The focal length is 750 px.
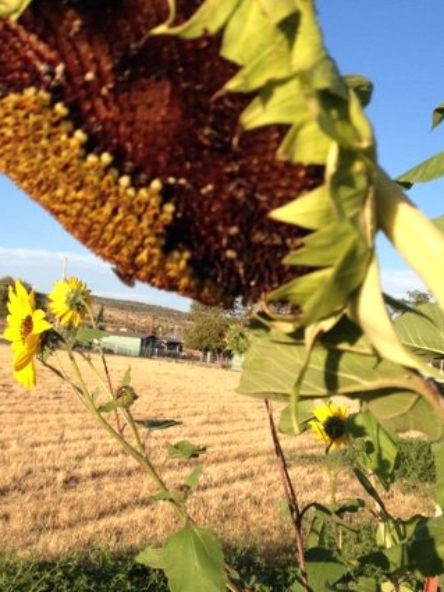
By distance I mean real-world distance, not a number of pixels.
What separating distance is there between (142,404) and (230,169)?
93.2 ft

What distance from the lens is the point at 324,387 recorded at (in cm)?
107

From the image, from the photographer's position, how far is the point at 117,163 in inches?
35.0

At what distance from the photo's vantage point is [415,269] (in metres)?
0.87

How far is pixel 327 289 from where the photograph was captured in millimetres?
820

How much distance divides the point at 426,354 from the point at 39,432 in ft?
61.4

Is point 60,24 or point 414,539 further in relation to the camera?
point 414,539

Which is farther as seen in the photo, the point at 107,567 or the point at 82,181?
the point at 107,567

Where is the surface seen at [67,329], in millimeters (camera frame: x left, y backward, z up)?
(829, -3995, -179)

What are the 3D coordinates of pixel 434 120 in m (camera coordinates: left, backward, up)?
(-0.97, -3.46, 0.80)

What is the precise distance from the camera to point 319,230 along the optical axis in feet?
2.73

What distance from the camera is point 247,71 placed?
0.80 metres

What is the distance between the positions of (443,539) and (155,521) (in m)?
9.99

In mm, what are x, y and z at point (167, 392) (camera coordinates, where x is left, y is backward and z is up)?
(2621, -36199, -4616)

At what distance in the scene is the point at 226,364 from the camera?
7083 centimetres

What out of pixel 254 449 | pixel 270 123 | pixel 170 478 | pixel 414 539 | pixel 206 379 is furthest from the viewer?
pixel 206 379

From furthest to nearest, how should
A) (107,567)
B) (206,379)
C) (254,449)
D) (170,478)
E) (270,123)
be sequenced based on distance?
(206,379) → (254,449) → (170,478) → (107,567) → (270,123)

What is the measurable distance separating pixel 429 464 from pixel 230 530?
38.1ft

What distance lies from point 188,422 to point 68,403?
5.12 meters

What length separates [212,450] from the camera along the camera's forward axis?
67.8 feet

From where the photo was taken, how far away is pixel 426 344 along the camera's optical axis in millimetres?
2454

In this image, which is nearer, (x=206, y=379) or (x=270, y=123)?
(x=270, y=123)

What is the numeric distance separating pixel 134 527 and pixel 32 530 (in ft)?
4.98
